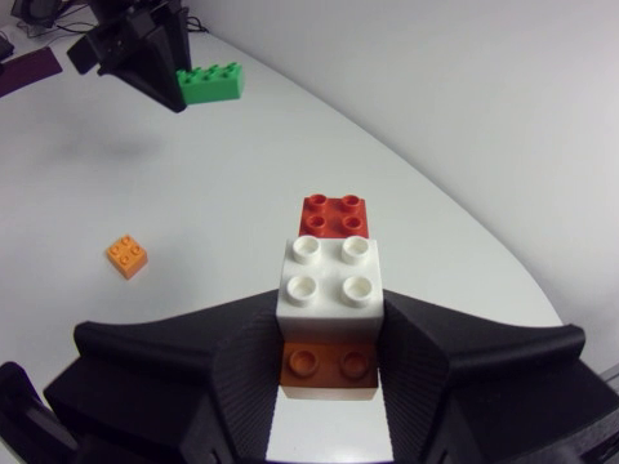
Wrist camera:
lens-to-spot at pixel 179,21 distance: 18.0 centimetres
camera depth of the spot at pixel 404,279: 39.6 centimetres
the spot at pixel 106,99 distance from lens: 40.0 centimetres
